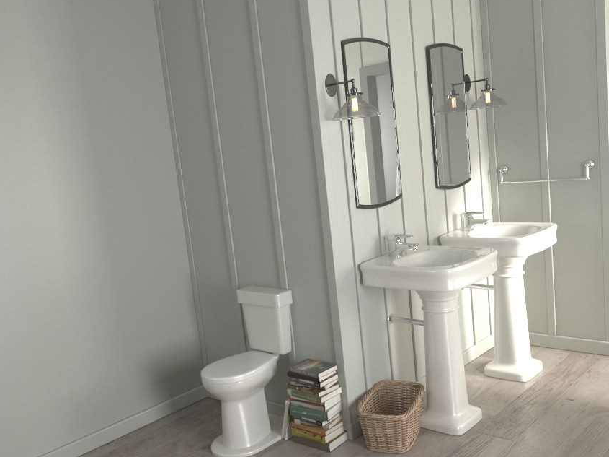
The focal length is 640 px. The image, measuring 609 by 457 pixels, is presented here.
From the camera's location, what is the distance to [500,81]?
4308 mm

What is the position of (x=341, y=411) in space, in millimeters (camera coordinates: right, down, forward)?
(191, 954, 3315)

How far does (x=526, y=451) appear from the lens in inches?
119

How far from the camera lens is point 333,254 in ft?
10.4

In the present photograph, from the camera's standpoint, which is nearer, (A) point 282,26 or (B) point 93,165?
(A) point 282,26

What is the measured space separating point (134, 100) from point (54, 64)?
501 millimetres

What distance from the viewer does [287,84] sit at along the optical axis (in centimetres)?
320

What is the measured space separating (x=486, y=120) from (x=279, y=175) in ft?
5.86

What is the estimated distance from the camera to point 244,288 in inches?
140

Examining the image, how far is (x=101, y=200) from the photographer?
351cm

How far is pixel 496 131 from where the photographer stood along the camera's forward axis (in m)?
4.38

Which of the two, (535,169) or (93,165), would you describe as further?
(535,169)

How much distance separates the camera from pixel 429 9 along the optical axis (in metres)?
3.84

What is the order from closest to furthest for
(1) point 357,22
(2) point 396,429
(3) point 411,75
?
(2) point 396,429, (1) point 357,22, (3) point 411,75

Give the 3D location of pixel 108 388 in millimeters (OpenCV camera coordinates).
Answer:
(-1114, 908, 3546)

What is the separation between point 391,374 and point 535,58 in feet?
7.19

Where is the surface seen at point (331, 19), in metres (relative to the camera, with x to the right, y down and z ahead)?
(0.13, -1.02, 3.15)

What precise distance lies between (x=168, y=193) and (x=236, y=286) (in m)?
0.72

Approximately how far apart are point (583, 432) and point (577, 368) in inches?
34.7

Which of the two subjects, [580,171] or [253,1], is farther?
[580,171]

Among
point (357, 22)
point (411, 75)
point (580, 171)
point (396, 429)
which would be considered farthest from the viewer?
point (580, 171)

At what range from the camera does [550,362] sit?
13.5 ft

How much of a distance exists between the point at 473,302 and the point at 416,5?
190 cm
